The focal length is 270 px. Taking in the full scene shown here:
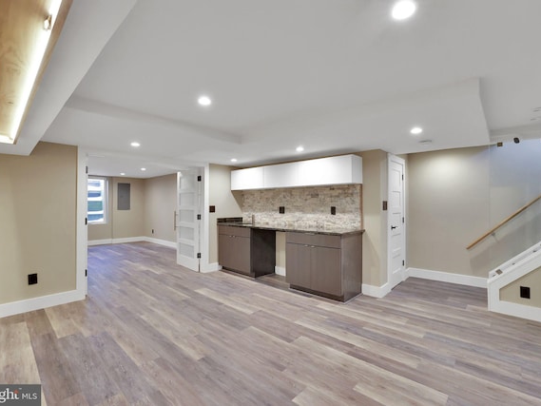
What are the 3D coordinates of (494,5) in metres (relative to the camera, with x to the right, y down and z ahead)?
(1.10, -0.96, 1.29)

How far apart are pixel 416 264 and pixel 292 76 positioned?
4.40 meters

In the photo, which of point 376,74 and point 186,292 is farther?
point 186,292

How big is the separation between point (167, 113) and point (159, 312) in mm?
2412

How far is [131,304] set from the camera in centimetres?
373

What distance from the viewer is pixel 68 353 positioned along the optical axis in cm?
256

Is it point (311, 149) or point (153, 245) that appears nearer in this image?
point (311, 149)

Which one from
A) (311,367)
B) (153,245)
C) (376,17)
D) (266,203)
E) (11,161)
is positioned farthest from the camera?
(153,245)

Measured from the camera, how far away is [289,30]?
151cm

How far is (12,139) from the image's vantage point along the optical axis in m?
2.91

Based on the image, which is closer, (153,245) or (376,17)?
(376,17)

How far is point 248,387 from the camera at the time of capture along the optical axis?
6.75ft

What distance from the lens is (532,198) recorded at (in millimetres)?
3454

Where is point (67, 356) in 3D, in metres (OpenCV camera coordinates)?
(-1.83, 1.38, 2.51)

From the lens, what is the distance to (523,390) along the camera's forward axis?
196 centimetres

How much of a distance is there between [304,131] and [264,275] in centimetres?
312

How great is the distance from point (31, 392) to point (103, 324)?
2.58 metres

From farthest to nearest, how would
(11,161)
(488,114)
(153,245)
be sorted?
(153,245), (11,161), (488,114)

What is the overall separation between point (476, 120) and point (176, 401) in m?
3.50

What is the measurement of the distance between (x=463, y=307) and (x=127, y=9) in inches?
177

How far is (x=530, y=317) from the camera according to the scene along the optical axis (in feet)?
10.3

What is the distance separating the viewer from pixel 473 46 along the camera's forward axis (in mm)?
1600

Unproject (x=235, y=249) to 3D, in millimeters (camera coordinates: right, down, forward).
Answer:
(-671, 899, 5252)
